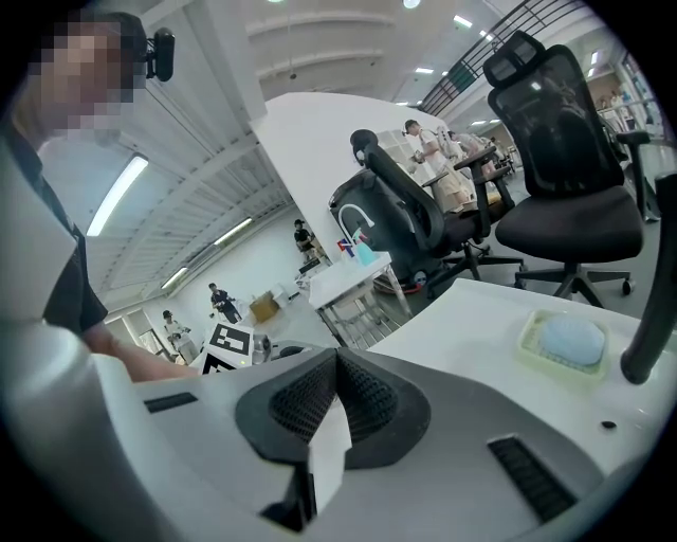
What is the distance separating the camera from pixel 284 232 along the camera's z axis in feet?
13.338

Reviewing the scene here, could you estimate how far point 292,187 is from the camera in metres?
1.536

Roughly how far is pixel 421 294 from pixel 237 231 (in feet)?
14.752

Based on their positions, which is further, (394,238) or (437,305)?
(394,238)

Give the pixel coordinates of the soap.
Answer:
(566,342)

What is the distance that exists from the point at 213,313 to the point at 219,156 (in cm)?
397.3

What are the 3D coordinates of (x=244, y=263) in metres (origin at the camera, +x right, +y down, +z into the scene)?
(-2.442, -0.177, 3.917)

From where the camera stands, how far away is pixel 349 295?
33.08 inches

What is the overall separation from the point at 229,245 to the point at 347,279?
14.192ft

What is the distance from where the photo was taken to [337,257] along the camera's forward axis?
1732 millimetres

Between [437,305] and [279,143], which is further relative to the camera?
[279,143]

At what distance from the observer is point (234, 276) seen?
387.1 cm

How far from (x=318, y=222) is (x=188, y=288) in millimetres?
4682

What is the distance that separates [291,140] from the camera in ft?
4.820

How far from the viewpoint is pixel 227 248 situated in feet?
12.562

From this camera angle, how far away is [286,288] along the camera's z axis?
4100mm

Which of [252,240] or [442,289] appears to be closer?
[442,289]

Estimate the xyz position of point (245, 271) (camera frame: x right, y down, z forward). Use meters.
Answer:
(-2.410, 0.048, 3.919)
